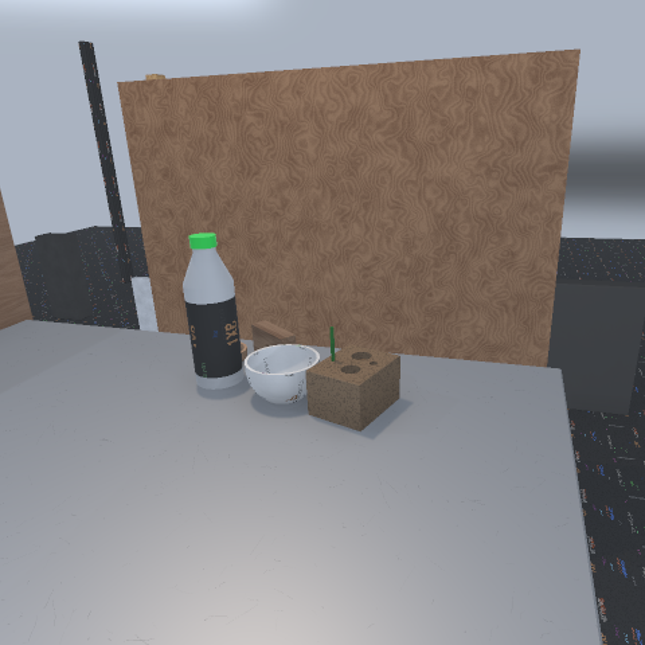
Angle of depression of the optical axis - 20°
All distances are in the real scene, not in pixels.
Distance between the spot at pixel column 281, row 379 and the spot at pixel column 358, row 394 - 9 cm
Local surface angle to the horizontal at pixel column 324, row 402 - 90°
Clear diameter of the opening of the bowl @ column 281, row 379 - 8 cm
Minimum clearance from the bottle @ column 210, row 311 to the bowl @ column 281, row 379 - 3 cm
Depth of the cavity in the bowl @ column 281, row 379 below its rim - 4 cm
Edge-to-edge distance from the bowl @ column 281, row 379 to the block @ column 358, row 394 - 1 cm
